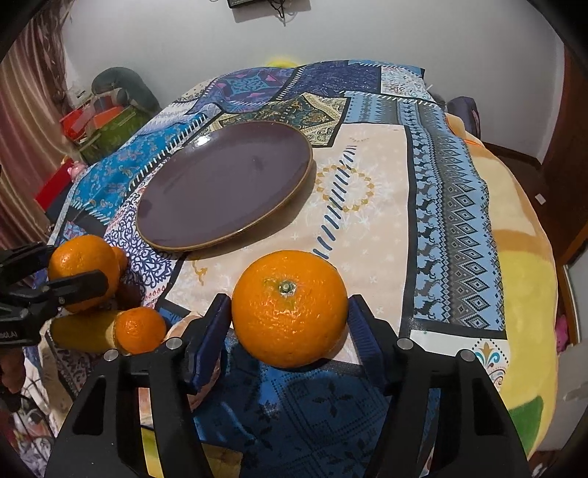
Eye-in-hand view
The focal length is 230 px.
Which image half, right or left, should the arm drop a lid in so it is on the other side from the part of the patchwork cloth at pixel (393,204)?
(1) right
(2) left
(2)
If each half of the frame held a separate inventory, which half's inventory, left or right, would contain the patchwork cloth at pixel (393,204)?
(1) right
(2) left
(1)
